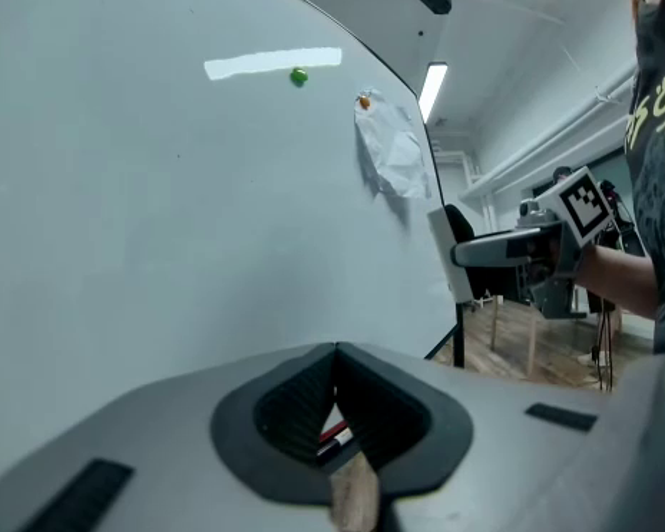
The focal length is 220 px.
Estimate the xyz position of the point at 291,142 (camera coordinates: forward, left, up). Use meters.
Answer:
(0.258, 0.055, 0.164)

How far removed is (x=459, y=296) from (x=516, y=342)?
2.268 metres

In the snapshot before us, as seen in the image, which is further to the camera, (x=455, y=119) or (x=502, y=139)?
(x=455, y=119)

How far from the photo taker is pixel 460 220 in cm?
21.3

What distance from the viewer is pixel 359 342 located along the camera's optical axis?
317mm

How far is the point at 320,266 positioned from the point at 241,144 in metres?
0.177

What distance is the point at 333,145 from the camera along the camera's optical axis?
312mm

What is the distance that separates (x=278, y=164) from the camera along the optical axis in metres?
0.244

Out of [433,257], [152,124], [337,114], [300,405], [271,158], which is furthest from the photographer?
[433,257]

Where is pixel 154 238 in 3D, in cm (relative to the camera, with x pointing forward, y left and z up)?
(15.6, 15.5, 2.0)

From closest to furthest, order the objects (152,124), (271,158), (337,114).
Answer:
(152,124) → (271,158) → (337,114)

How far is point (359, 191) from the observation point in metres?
0.345

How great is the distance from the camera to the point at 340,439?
0.260m

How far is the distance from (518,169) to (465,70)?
4.938 ft

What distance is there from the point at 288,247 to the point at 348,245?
103mm

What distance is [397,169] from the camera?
412 mm

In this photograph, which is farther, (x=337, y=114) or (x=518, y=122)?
(x=518, y=122)

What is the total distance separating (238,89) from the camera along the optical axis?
0.206 m

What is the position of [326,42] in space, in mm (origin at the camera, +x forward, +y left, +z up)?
(325, 15, 481)

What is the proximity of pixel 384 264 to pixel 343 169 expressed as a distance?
0.582 feet

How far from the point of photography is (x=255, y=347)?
0.701 feet

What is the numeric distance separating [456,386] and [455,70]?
355.1 cm

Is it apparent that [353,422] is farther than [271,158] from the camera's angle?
No
